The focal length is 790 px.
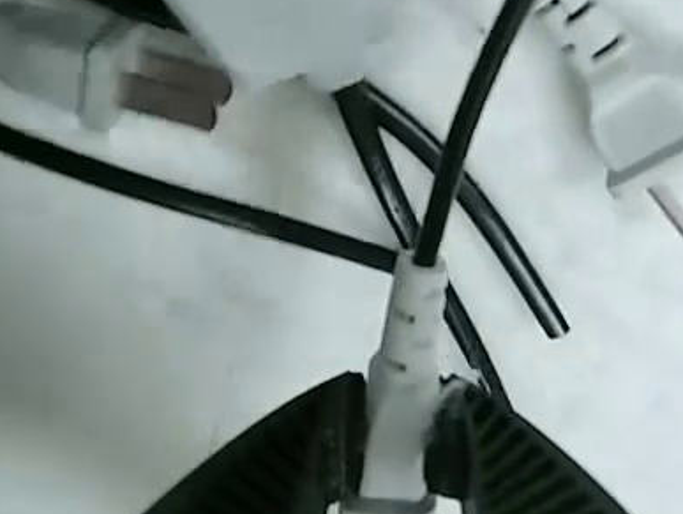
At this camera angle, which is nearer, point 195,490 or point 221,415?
point 195,490

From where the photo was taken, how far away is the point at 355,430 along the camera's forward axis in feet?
0.412

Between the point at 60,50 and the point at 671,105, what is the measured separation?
0.310 feet

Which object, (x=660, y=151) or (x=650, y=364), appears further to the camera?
(x=650, y=364)

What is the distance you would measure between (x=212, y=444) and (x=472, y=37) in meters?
0.122

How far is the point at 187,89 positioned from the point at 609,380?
109mm

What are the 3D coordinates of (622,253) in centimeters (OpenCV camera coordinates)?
(5.5, -0.1, 15.2)

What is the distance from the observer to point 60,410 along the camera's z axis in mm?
202

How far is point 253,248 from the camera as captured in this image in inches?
6.47

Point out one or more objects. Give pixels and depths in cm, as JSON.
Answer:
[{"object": "white two-prong plug", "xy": [396, 449], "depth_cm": 12.4}, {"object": "loose plug", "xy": [646, 96], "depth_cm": 12.8}]

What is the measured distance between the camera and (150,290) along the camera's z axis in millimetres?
175

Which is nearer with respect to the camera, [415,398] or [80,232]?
[415,398]

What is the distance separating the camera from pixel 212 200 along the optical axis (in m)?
0.140

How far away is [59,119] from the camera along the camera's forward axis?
15.2 cm

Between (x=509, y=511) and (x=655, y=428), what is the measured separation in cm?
9.9

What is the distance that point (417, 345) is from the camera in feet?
0.395

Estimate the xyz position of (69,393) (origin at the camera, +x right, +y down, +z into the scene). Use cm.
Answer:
(-6.4, 3.3, 19.8)

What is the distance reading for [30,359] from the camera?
192 millimetres
